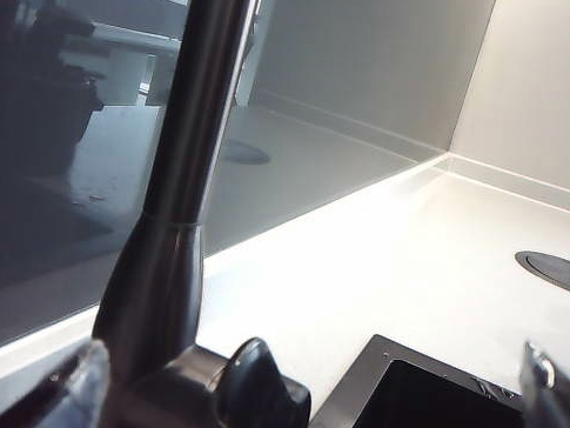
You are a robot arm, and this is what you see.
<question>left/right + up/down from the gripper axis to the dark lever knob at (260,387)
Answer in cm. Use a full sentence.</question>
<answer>To line the gripper up with the dark lever knob at (260,387) in its own frame, it should move 2.1cm left and 5.6cm down.</answer>
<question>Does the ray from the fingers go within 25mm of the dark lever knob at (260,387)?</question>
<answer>No</answer>
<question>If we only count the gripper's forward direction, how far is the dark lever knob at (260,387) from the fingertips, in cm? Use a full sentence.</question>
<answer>Along the gripper's pointing direction, the dark lever knob at (260,387) lies ahead of the fingertips by 3.7cm.</answer>
